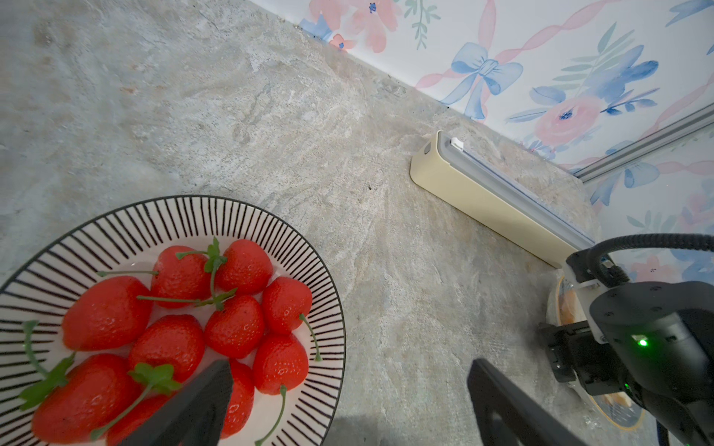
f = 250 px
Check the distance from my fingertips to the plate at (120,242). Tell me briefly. That's about 17.8 cm.
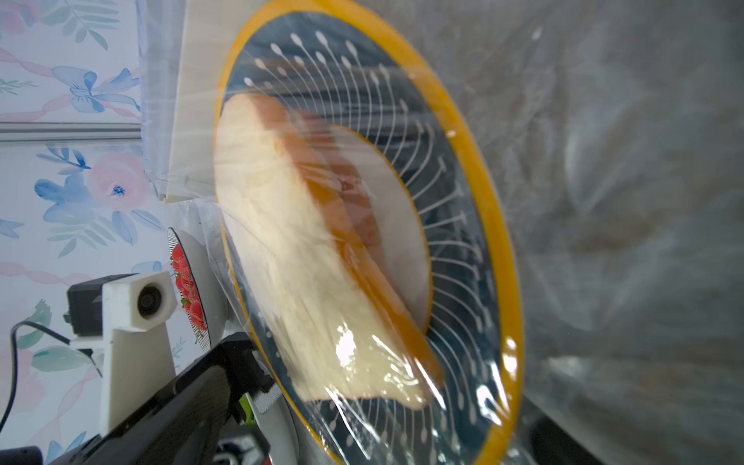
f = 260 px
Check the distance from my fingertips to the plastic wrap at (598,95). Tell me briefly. That's about 10.6 cm.
